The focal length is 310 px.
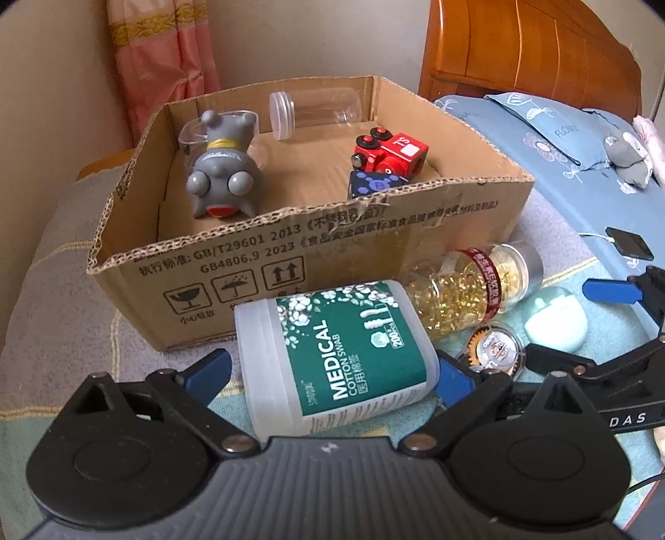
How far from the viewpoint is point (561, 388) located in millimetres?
71

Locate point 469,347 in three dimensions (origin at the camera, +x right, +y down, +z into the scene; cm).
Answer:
(8.0, 3.9, 16.0)

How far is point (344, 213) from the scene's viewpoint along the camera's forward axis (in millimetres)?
132

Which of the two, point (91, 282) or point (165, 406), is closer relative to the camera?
point (165, 406)

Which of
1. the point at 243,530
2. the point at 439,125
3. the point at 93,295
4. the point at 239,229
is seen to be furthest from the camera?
the point at 439,125

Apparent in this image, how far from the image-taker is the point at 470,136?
0.202 m

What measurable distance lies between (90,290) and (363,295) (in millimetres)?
203

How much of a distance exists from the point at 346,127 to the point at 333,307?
26.2 cm

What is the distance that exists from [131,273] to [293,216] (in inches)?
2.89

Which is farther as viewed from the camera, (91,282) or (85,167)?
(85,167)

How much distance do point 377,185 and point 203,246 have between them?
125mm

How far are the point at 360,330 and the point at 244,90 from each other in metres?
0.283

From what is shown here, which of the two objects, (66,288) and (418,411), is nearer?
(418,411)

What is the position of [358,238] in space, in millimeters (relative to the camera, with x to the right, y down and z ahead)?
(14, -19, 145)

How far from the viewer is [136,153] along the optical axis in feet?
0.590

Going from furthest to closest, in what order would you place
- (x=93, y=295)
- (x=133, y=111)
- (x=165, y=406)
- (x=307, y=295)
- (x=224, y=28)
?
(x=224, y=28) > (x=133, y=111) > (x=93, y=295) > (x=307, y=295) > (x=165, y=406)

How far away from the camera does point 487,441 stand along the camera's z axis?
0.054 metres

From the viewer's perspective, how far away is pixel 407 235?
15.6cm

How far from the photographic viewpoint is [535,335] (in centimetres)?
16.2

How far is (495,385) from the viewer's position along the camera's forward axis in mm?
82

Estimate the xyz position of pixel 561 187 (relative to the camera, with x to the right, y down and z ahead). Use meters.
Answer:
(0.524, -0.206, 0.531)

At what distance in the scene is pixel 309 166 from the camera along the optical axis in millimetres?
264

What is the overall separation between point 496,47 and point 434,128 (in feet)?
3.088
